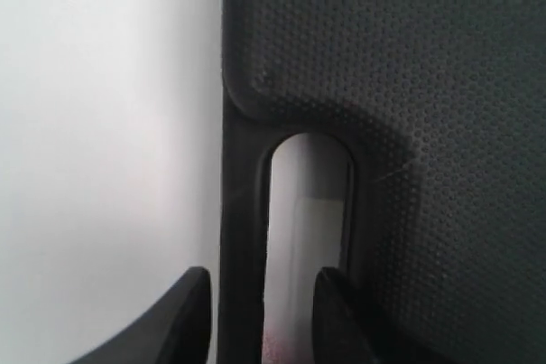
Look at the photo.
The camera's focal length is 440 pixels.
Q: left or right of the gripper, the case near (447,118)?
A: Right.
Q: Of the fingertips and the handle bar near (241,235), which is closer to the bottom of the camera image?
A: The fingertips.
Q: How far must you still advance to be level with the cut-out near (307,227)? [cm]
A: Roughly 5.1 cm.
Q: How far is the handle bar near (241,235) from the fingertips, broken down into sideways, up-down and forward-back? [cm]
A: Left by 0.6 cm, then up by 2.3 cm, then forward by 0.7 cm.
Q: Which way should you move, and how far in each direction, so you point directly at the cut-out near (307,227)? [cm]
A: Right by 1.8 cm, then up by 0.5 cm.
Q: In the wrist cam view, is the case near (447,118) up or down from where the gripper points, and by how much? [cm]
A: Up by 5.5 cm.
